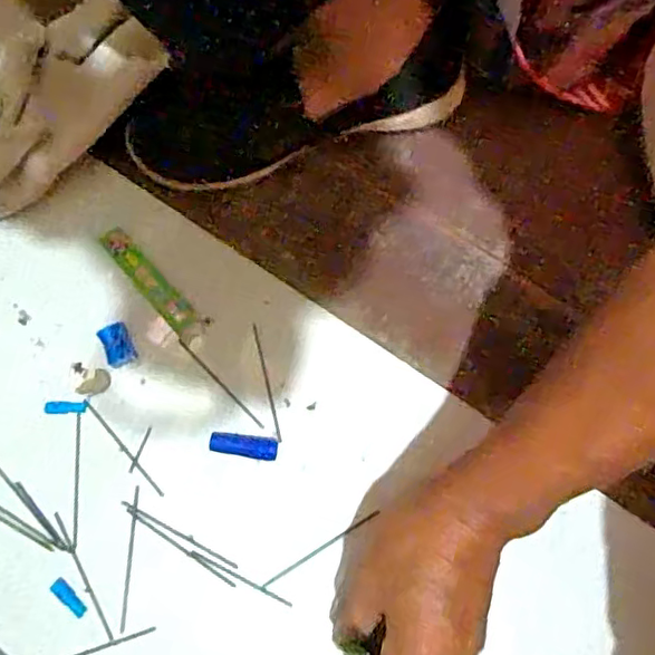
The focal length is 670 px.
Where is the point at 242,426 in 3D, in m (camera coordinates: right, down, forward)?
(-0.060, 0.070, 0.473)

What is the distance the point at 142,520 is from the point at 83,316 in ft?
0.508

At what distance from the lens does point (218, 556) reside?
1.464ft

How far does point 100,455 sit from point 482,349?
0.929 feet

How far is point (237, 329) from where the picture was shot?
1.613 ft

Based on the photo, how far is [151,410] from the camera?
1.560ft

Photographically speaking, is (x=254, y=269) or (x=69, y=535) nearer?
(x=69, y=535)

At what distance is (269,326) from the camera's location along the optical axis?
19.45 inches

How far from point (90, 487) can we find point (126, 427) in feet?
0.150

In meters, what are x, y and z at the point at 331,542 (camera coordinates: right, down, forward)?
(0.003, 0.143, 0.447)

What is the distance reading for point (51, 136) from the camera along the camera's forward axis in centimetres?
49.6

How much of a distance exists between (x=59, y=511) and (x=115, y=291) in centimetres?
15.9

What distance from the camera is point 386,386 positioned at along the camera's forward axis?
484mm

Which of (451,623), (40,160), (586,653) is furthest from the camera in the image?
(40,160)

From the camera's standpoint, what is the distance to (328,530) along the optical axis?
44.9 centimetres

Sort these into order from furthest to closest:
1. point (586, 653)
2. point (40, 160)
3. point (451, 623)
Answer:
point (40, 160), point (586, 653), point (451, 623)

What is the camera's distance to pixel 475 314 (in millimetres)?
502

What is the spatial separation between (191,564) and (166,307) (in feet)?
0.591

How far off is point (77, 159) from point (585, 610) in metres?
0.476

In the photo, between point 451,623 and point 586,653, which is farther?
point 586,653

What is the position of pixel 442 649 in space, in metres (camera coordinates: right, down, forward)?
(0.058, 0.162, 0.343)

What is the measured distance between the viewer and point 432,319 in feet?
1.648

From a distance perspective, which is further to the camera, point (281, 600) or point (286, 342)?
point (286, 342)
